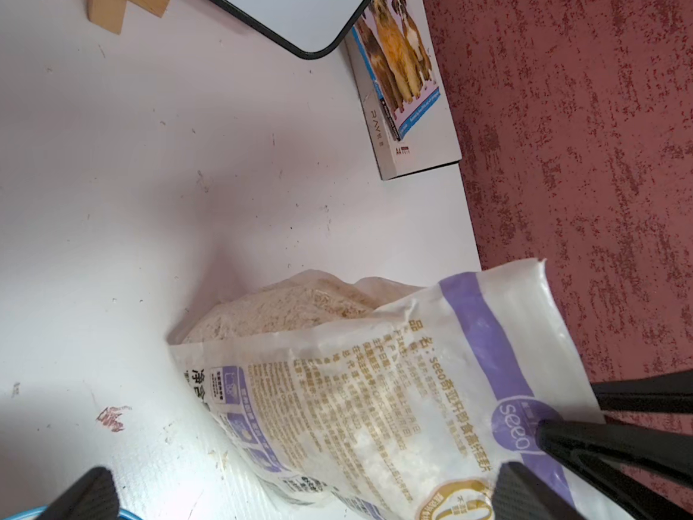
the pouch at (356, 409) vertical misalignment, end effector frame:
Down 4.4 centimeters
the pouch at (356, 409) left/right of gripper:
Right
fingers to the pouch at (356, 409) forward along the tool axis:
6.3 centimeters
